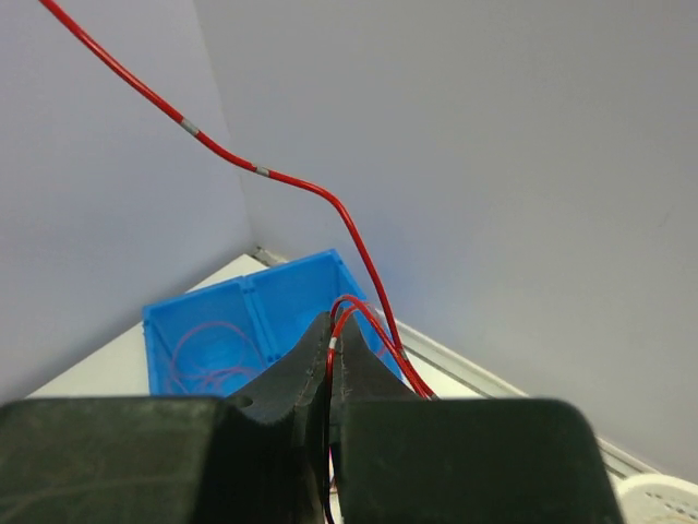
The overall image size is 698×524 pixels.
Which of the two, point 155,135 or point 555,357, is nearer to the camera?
point 555,357

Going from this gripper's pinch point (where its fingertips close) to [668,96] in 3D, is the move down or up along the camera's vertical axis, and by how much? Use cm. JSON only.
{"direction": "up", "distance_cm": 15.3}

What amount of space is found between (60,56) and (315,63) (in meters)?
0.32

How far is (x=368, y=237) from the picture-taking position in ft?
2.23

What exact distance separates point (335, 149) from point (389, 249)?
170 mm

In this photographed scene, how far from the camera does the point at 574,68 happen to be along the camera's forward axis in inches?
14.64

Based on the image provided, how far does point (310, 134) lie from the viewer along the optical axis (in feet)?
2.10

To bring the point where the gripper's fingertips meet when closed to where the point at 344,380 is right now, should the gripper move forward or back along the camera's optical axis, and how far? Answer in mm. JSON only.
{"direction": "back", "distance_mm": 63}

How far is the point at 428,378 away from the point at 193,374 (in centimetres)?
35.9

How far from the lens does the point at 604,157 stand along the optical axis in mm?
394

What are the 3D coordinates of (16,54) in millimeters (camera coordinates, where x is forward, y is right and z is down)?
(495, -388, -245)

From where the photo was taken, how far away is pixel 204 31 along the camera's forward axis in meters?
0.66

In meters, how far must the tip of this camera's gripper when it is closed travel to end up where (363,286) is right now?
0.61

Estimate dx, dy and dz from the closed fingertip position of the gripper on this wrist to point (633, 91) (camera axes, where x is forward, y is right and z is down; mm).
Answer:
(203, 238, -163)

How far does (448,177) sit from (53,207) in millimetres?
537

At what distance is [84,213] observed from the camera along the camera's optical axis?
62.8 cm

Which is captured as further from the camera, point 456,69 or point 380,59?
point 380,59

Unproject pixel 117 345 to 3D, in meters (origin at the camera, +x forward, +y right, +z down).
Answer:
(0.714, -0.390, 0.134)

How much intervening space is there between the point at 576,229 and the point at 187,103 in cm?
59.2

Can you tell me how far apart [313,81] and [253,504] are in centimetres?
60.1

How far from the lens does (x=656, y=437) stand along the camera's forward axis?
1.698 ft

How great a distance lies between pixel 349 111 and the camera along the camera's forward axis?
0.57m

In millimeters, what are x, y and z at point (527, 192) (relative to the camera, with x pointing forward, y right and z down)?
(464, 190, -78)

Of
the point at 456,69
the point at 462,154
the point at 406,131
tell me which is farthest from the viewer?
the point at 406,131

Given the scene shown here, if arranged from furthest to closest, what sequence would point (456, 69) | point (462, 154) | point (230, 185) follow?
point (230, 185) > point (462, 154) > point (456, 69)

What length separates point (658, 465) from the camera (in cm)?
53.5

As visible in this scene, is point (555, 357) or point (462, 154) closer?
point (462, 154)
